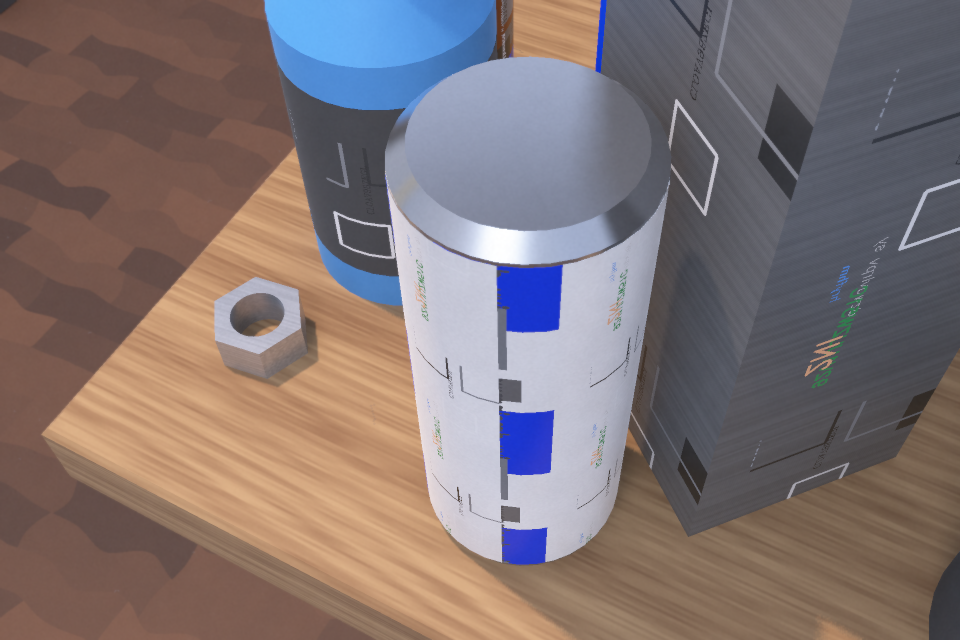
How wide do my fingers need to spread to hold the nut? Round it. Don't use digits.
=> three centimetres
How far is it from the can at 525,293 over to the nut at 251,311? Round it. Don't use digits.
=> seventeen centimetres
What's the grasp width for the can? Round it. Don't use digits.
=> five centimetres
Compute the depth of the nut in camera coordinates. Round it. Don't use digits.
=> thirty-four centimetres
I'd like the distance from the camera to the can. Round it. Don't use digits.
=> nineteen centimetres
